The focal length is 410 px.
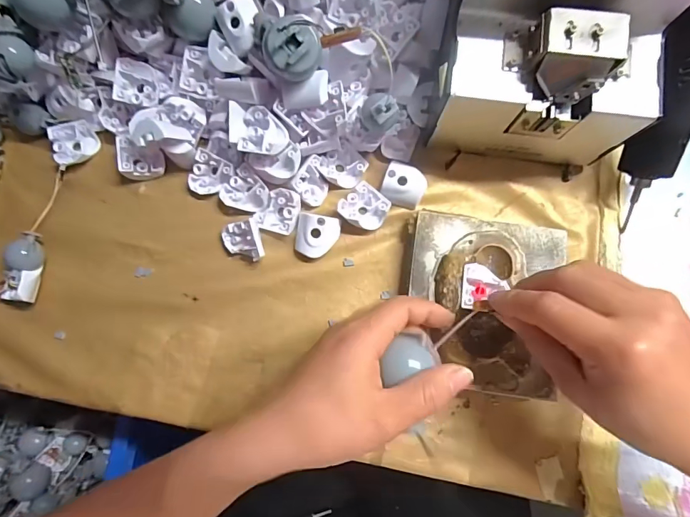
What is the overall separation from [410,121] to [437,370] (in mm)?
192

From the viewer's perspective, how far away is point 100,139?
330 millimetres

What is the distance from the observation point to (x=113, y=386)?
297 millimetres

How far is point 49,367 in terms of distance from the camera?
0.983 ft

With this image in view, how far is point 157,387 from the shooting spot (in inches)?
11.67

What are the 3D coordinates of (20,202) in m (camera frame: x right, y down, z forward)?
(-0.263, -0.045, 0.325)

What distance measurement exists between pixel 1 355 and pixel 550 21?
43.0cm

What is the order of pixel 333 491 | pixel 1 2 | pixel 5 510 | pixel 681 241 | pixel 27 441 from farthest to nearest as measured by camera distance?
1. pixel 27 441
2. pixel 5 510
3. pixel 333 491
4. pixel 681 241
5. pixel 1 2

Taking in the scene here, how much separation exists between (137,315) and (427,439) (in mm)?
227

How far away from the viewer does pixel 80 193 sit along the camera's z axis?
32.5 centimetres

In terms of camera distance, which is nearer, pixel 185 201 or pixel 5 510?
pixel 185 201

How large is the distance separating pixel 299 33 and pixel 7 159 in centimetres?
26.7

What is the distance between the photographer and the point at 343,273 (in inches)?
12.11

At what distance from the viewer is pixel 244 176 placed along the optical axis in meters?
0.31

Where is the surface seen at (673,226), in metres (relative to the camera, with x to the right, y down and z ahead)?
(0.246, -0.024, 0.321)

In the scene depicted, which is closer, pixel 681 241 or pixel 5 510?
pixel 681 241

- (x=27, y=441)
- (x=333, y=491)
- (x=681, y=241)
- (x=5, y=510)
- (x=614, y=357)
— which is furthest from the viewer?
(x=27, y=441)

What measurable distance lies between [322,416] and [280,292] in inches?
4.81

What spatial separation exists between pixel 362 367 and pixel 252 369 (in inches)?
4.64

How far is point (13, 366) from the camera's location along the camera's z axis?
0.30m

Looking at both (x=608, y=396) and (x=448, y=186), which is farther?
(x=448, y=186)

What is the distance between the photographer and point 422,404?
0.679ft

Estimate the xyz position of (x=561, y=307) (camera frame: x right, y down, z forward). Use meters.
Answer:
(0.103, 0.024, 0.202)
